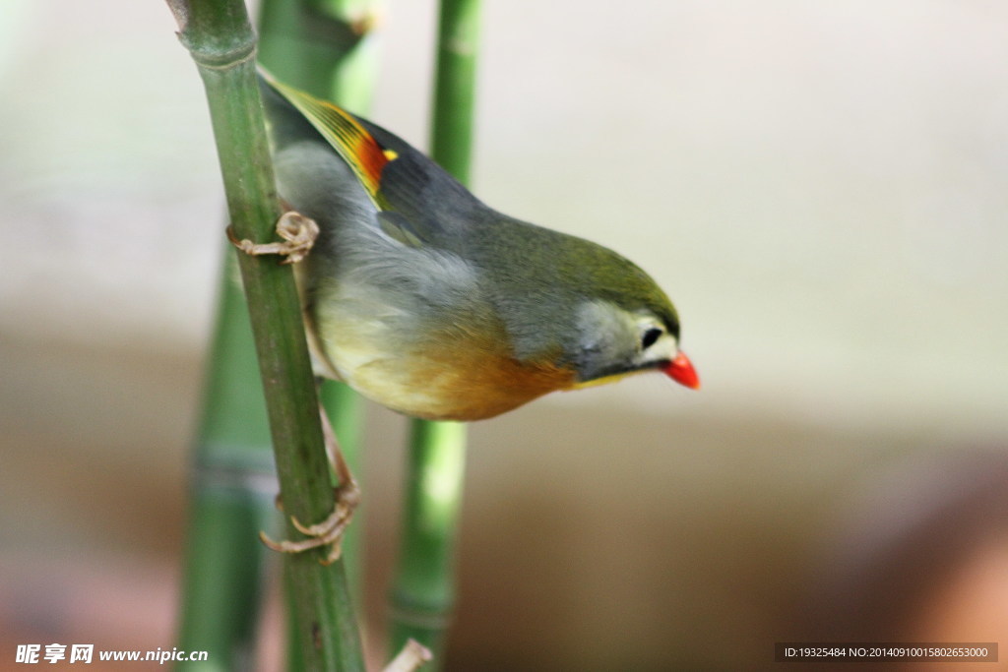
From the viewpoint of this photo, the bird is 12.7 inches away.
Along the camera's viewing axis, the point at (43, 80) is 16.2 inches out.
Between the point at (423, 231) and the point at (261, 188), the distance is 1.8 inches.
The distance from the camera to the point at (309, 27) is 12.9 inches.
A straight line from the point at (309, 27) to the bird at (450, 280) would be 2.4 inches long.
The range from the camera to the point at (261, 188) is 11.3 inches.
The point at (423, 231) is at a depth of 12.8 inches.
